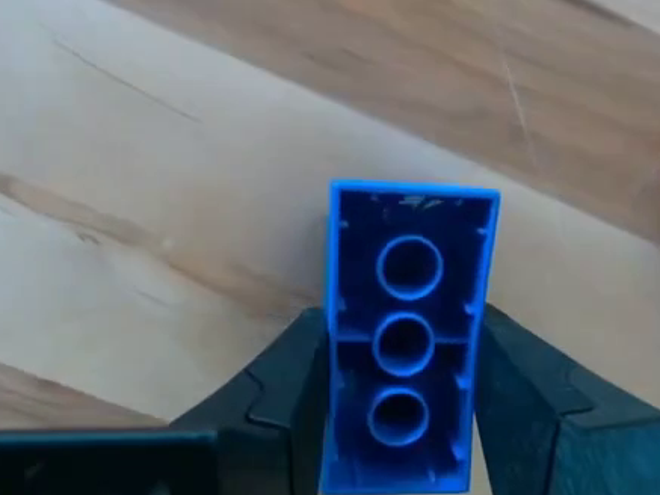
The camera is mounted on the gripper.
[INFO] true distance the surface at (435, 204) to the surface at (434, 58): 1.6 inches.
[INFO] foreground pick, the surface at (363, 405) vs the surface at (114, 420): The surface at (363, 405).
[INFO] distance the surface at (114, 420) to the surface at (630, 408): 4.5 inches.
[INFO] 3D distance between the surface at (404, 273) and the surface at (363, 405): 1.1 inches.
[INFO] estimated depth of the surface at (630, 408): 2.4 inches.
